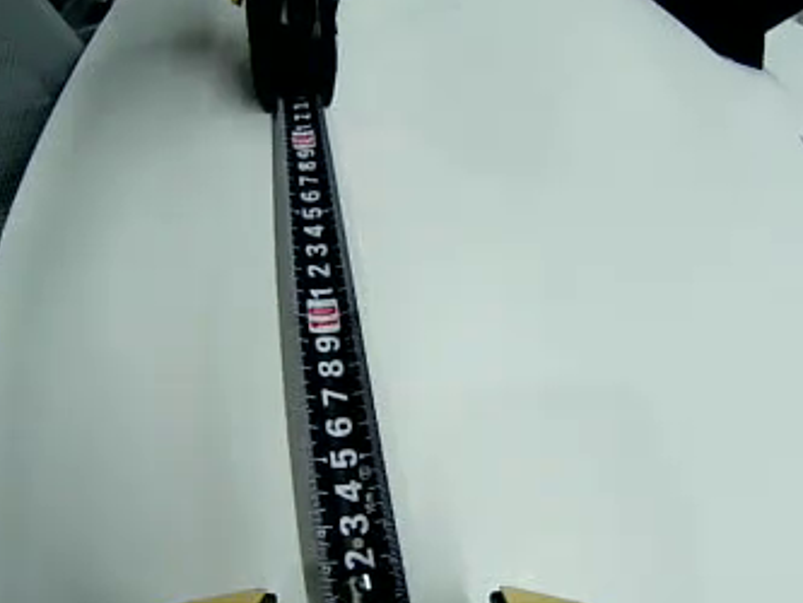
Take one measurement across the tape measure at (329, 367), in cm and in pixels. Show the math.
Physical span ≈ 2.4 cm
Edge pixels: (291, 374), (364, 361)
Apparent span = √((364 - 291)² + (374 - 361)²) = 74 px
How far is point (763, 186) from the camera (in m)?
0.25
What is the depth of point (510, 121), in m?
0.25
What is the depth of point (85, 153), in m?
0.23
